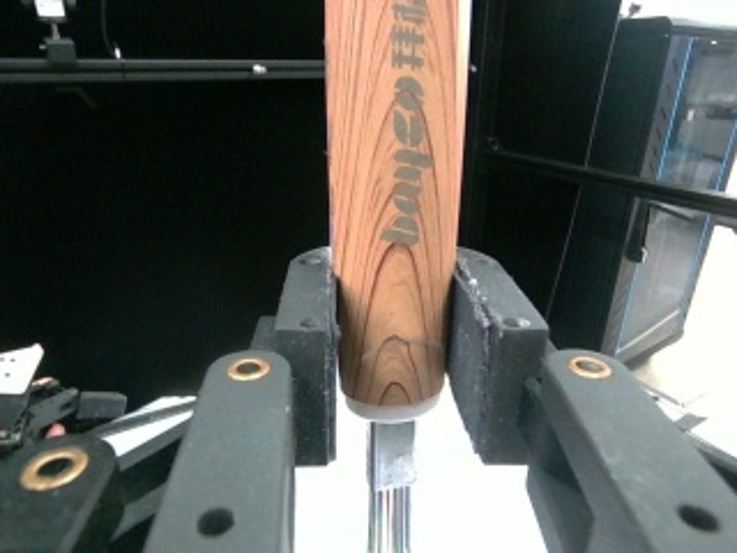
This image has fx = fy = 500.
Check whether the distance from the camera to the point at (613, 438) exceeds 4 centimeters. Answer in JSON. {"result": true}
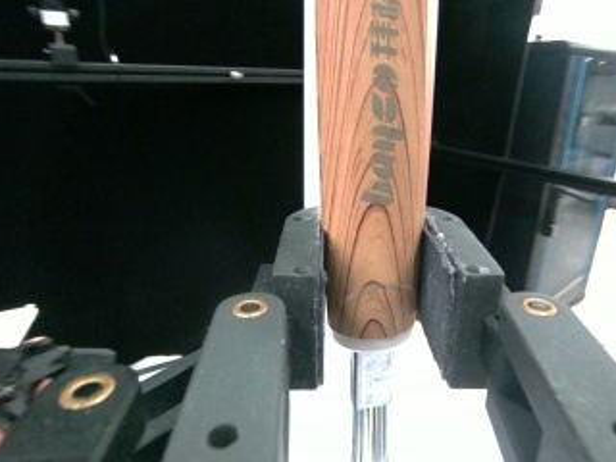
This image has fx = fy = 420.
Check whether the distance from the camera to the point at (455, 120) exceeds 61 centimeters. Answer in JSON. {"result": true}
